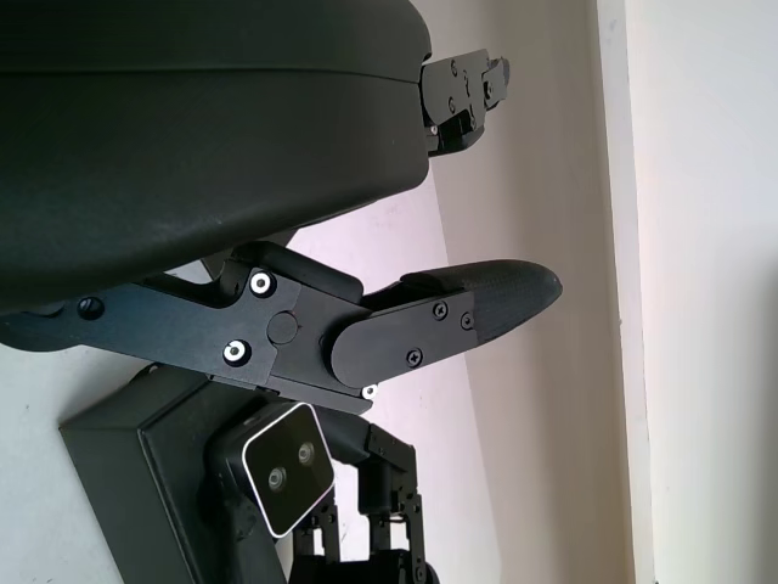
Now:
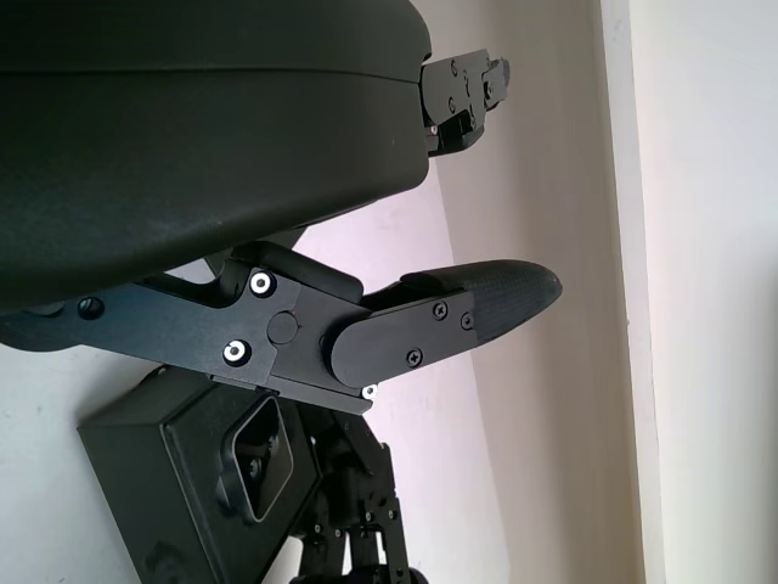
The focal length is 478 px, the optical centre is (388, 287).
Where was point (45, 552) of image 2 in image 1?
[27, 548]
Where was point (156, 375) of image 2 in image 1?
[145, 375]
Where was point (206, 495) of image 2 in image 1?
[184, 502]
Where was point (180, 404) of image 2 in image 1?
[163, 407]
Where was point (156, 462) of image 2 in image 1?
[137, 464]
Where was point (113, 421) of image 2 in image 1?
[98, 422]
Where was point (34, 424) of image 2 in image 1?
[21, 422]
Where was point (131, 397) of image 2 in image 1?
[118, 398]
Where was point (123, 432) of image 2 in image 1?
[106, 433]
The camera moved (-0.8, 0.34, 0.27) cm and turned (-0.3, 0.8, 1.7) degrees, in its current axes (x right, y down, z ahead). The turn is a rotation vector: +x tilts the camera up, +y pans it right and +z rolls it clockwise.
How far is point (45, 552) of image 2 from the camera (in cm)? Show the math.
In image 1: (27, 548)
Lens distortion: small
With the camera's turn undone = (27, 548) rotated by (0.3, -0.8, -1.7) degrees = (25, 558)
Disparity in x = 25 − 45 = -20 px
Pixels from centre = 25 − 388 = -363 px
Depth = (focal length × move right − pixels from centre × move ahead) / disparity = (478 × (-0.8) − (-363) × 0.27) / (-20) = (-382.4 − (-98.01)) / (-20) = -284.39 / (-20) = 14.2 cm
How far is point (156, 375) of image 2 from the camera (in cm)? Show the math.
In image 1: (145, 375)
Lens distortion: small
With the camera's turn undone = (145, 375) rotated by (0.3, -0.8, -1.7) degrees = (139, 380)
Disparity in x = 139 − 156 = -17 px
Pixels from centre = 139 − 388 = -249 px
Depth = (focal length × move right − pixels from centre × move ahead) / disparity = (478 × (-0.8) − (-249) × 0.27) / (-17) = (-382.4 − (-67.23)) / (-17) = -315.17 / (-17) = 18.5 cm
